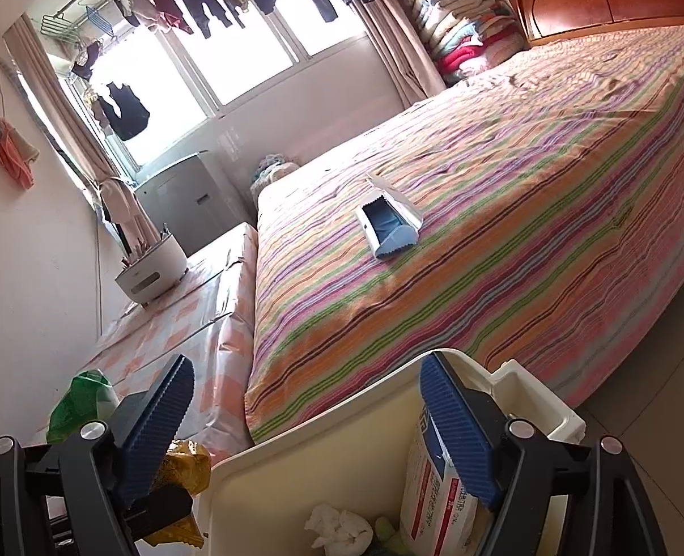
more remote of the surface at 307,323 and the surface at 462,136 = the surface at 462,136
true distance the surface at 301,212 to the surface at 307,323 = 473 millimetres
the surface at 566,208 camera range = 334 millimetres
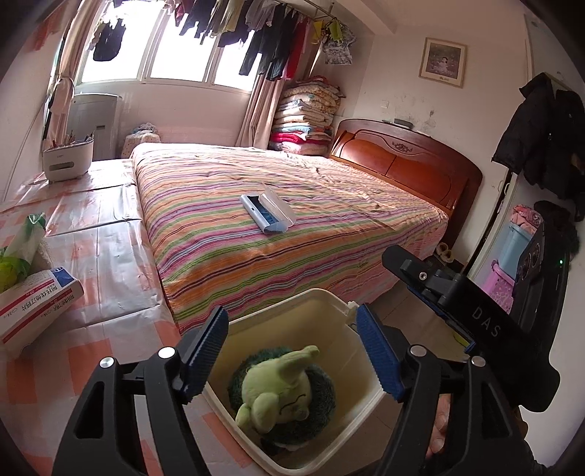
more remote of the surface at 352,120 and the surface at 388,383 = the surface at 352,120
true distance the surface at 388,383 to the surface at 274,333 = 218 millimetres
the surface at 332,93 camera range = 2247 millimetres
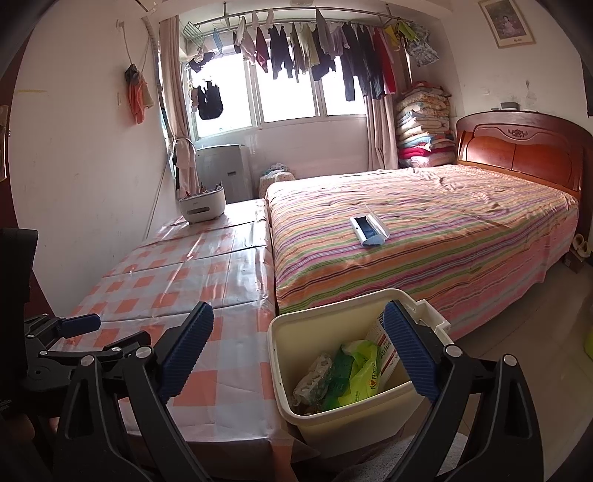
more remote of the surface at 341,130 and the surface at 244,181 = the surface at 341,130
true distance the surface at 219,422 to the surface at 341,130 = 3049 millimetres
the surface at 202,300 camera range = 392 millimetres
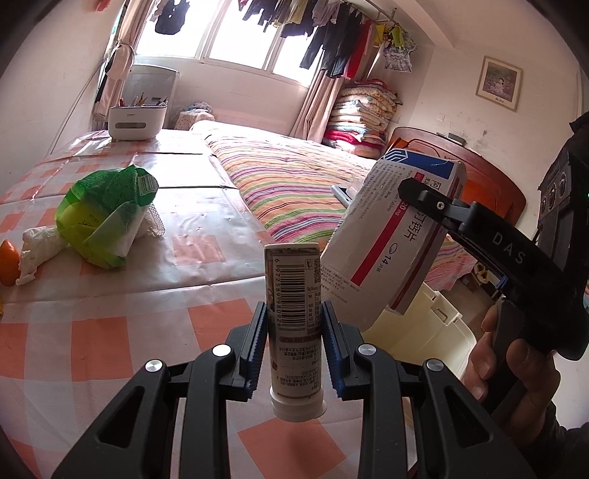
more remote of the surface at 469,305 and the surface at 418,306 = the surface at 469,305
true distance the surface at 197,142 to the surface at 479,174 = 2234 millimetres
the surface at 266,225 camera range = 396 millimetres
